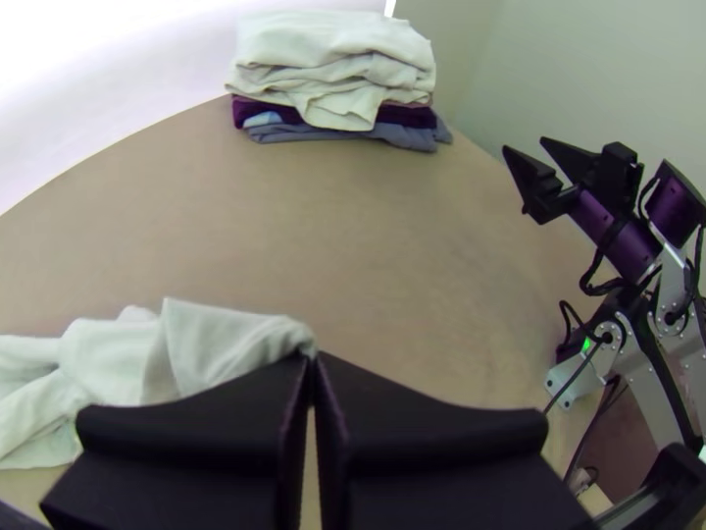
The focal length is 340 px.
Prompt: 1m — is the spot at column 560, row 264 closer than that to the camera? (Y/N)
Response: Y.

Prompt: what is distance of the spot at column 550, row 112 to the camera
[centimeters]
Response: ~131.7cm.

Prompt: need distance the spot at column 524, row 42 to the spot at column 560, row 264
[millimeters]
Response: ~1397mm.

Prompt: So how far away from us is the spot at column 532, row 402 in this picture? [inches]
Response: ~12.7in.

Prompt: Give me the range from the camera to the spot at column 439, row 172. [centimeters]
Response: ~49.8cm.

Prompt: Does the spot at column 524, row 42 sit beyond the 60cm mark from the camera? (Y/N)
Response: Y.

